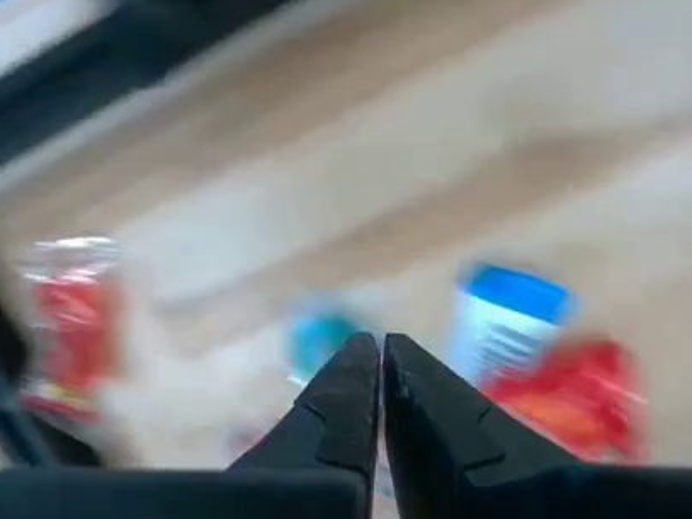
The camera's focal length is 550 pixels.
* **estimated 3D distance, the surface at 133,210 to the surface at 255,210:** 4.5 cm
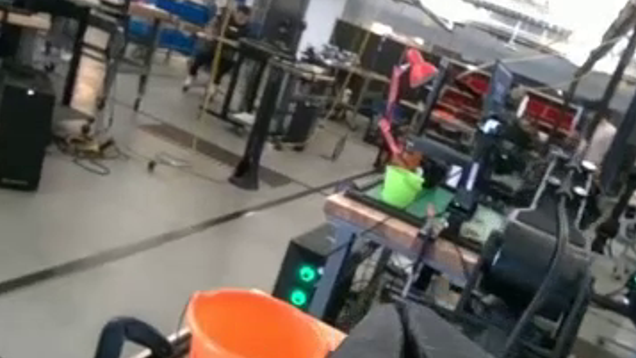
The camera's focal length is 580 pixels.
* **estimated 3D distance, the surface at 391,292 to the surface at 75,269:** 144.8 cm
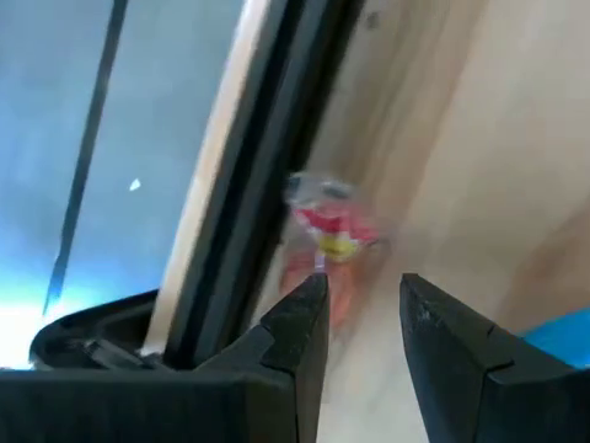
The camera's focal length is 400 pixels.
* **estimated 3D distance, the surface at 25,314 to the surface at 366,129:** 224.6 cm
